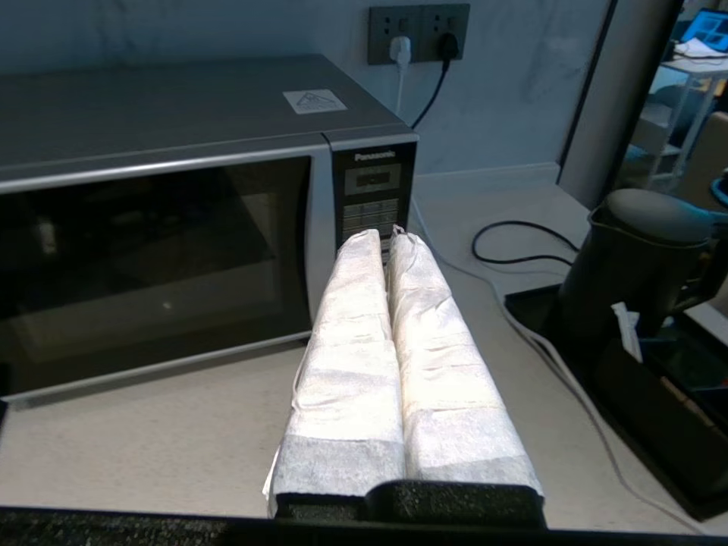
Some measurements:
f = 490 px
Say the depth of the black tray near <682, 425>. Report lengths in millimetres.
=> 502
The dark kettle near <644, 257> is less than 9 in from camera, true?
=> No
